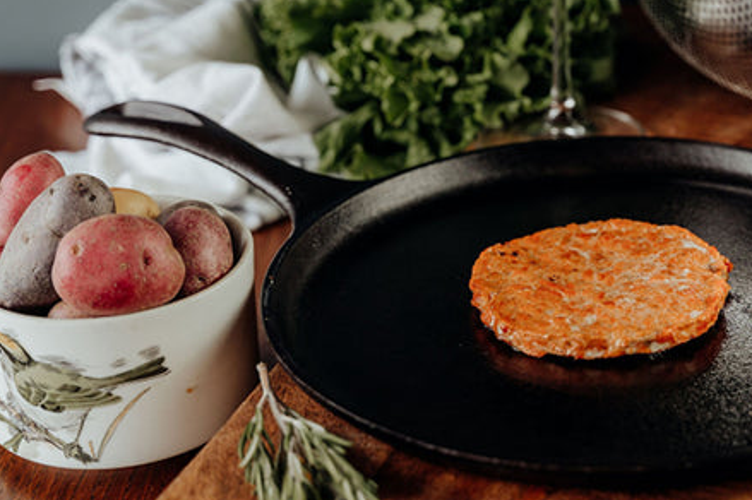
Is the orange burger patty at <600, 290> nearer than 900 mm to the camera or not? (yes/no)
yes

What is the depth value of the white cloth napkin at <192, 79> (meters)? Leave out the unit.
0.855

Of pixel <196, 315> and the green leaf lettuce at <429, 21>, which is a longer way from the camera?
green leaf lettuce at <429, 21>

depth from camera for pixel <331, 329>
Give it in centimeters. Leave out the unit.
65.4

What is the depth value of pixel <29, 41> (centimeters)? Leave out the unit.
104.1

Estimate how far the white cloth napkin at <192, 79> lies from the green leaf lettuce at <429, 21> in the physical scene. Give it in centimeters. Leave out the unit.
11.9

